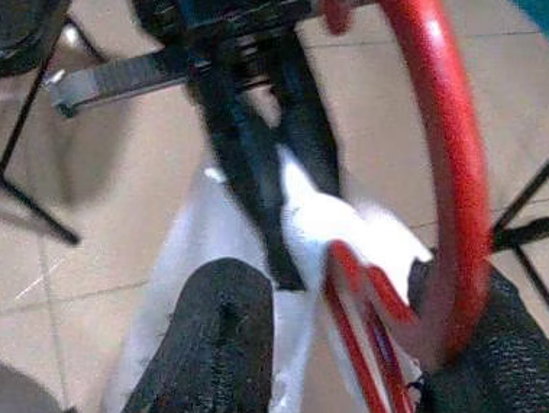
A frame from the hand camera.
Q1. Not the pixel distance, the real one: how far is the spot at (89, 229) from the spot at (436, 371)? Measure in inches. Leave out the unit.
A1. 40.6

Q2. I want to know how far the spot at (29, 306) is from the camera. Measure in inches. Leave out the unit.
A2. 37.8

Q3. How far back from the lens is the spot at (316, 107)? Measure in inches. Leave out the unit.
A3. 7.2

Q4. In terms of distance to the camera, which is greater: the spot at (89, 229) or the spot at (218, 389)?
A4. spot at (89, 229)

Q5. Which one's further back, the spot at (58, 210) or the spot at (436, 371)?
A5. spot at (58, 210)

